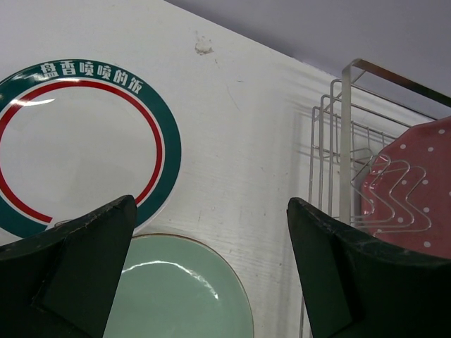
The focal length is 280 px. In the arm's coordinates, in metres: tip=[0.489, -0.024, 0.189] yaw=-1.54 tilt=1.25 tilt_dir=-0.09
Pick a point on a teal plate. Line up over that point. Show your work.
Teal plate: at (179, 290)
Spot straight below the gripper: (164, 234)
Error right in the picture: about 0.021 m
Error up in the picture: about -0.054 m
Picture right, in the arm's axes = (cos(yaw), sin(yaw)) = (cos(-1.54), sin(-1.54)) = (0.031, -1.000)
Picture up, in the arm's axes = (-sin(yaw), cos(yaw)) = (1.000, 0.031)
Move = error right * picture right + error up * picture up = 0.021 * (0.031, -1.000) + (-0.054) * (1.000, 0.031) = (-0.053, -0.023) m
Goal = tip + move = (0.489, -0.024) + (-0.053, -0.023) = (0.436, -0.047) m
Distance to move = sqrt((-0.053)^2 + (-0.023)^2) = 0.058 m
Lined up already (within 0.02 m)? 0.058 >= 0.02, so no
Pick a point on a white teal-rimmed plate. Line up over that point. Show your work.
White teal-rimmed plate: at (89, 136)
Spot straight below the gripper: (164, 234)
Error right in the picture: about -0.086 m
Error up in the picture: about 0.101 m
Picture right, in the arm's axes = (cos(yaw), sin(yaw)) = (cos(-1.54), sin(-1.54)) = (0.031, -1.000)
Picture up, in the arm's axes = (-sin(yaw), cos(yaw)) = (1.000, 0.031)
Move = error right * picture right + error up * picture up = -0.086 * (0.031, -1.000) + 0.101 * (1.000, 0.031) = (0.098, 0.089) m
Goal = tip + move = (0.489, -0.024) + (0.098, 0.089) = (0.587, 0.065) m
Distance to move = sqrt(0.098^2 + 0.089^2) = 0.132 m
Lined up already (within 0.02 m)? 0.132 >= 0.02, so no
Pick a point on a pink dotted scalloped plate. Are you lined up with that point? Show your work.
Pink dotted scalloped plate: at (406, 186)
Spot straight below the gripper: (164, 234)
Error right in the picture: about 0.300 m
Error up in the picture: about 0.070 m
Picture right, in the arm's axes = (cos(yaw), sin(yaw)) = (cos(-1.54), sin(-1.54)) = (0.031, -1.000)
Picture up, in the arm's axes = (-sin(yaw), cos(yaw)) = (1.000, 0.031)
Move = error right * picture right + error up * picture up = 0.300 * (0.031, -1.000) + 0.070 * (1.000, 0.031) = (0.079, -0.298) m
Goal = tip + move = (0.489, -0.024) + (0.079, -0.298) = (0.568, -0.322) m
Distance to move = sqrt(0.079^2 + (-0.298)^2) = 0.308 m
Lined up (within 0.02 m)? 0.308 >= 0.02, so no
